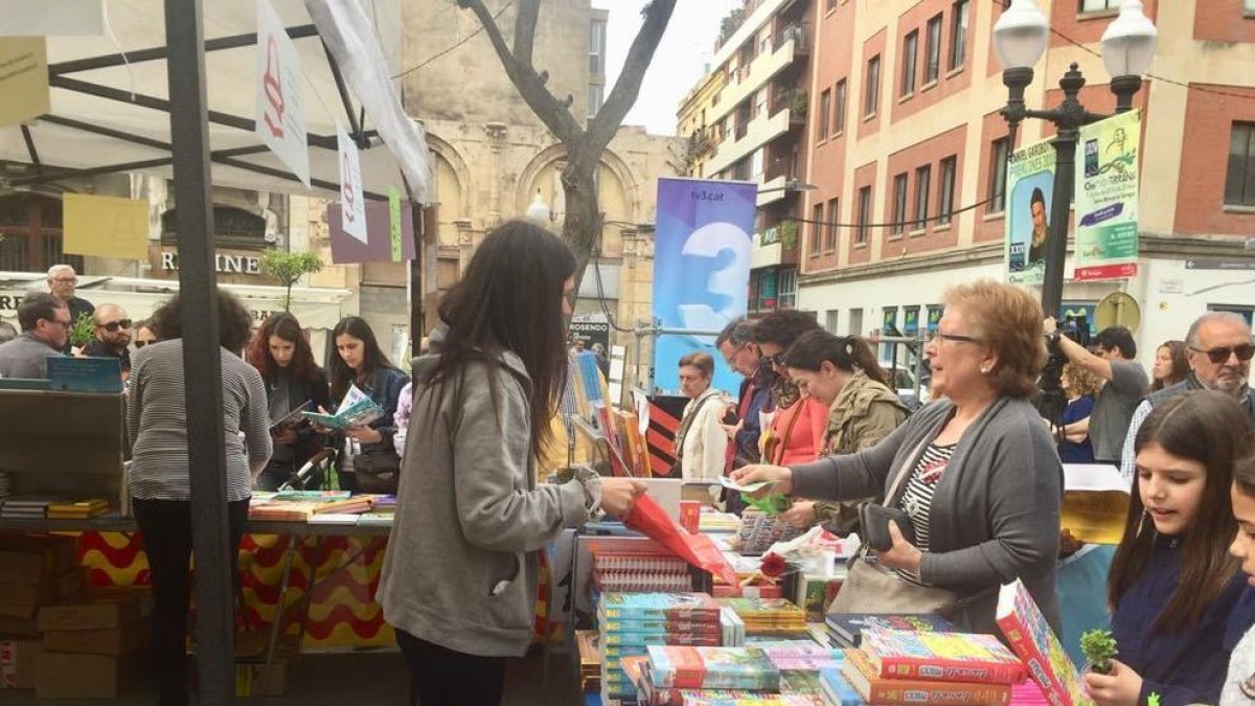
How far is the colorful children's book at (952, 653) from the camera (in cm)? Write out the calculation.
Endpoints: (860, 651), (1019, 659)
Real size: about 31.0 cm
Size in the image = sqrt((1019 - 860)^2 + (659 - 651)^2) = 159 px
Focal length: about 790 px
Distance = focal length * real size / size in the image = 790 * 31.0 / 159 = 154.0 cm
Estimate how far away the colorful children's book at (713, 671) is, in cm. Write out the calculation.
Endpoints: (649, 669), (779, 671)
Real size: about 28.6 cm
Size in the image = sqrt((779 - 649)^2 + (671 - 669)^2) = 130 px
Distance = focal length * real size / size in the image = 790 * 28.6 / 130 = 173.8 cm
